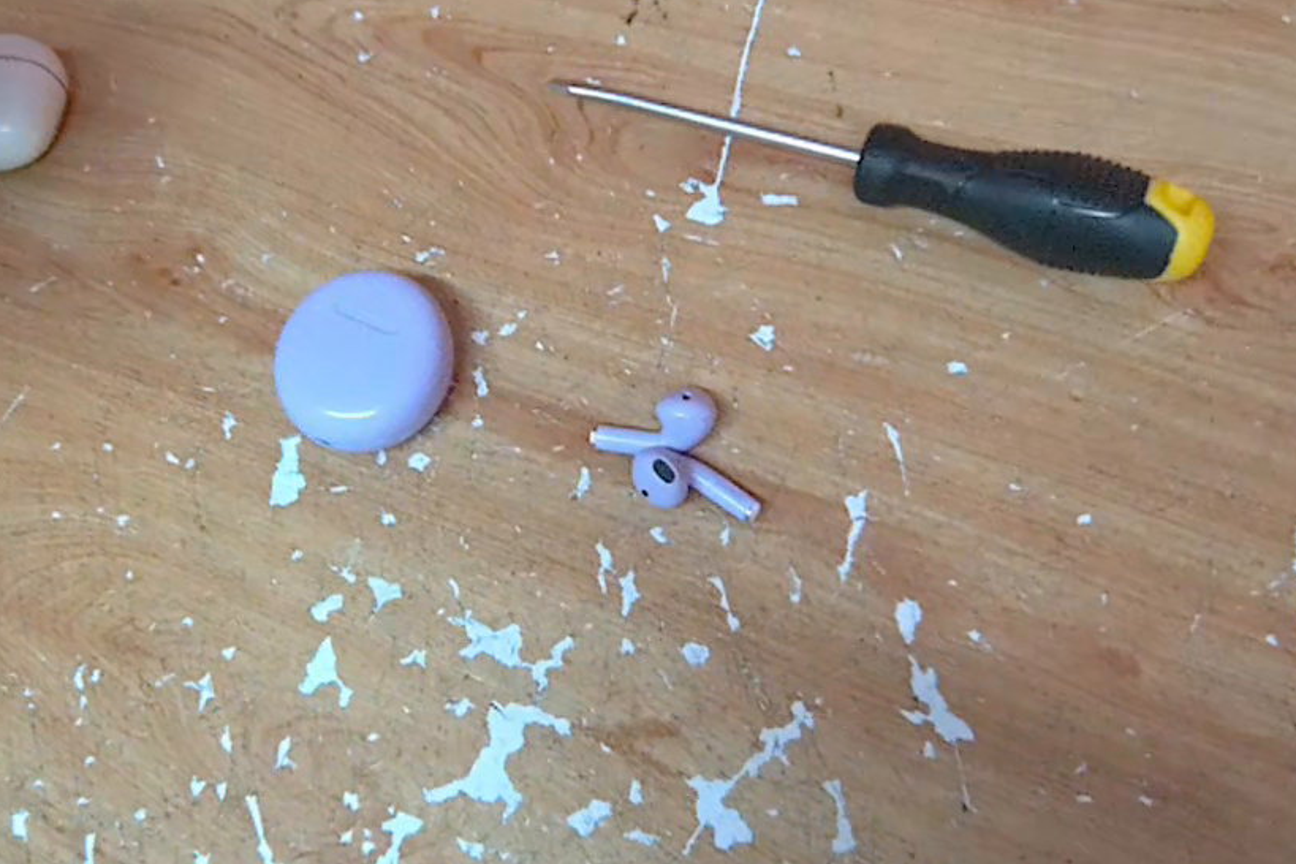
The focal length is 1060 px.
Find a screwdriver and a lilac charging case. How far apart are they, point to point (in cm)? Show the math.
Screwdriver: at (1095, 219), depth ≈ 26.6 cm
Lilac charging case: at (367, 350), depth ≈ 28.6 cm
Gap in the image plane ≈ 18.8 cm
Depth gap = 28.6 - 26.6 = 2.0 cm
Straight-line distance = √(gap in the image plane² + depth gap²) = √(18.8² + 2.0²) = 18.9 cm
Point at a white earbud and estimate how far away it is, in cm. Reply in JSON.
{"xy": [684, 416], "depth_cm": 27.6}
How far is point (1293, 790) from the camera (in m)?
0.230
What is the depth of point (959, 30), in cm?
32.5
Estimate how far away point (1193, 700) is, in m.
0.240
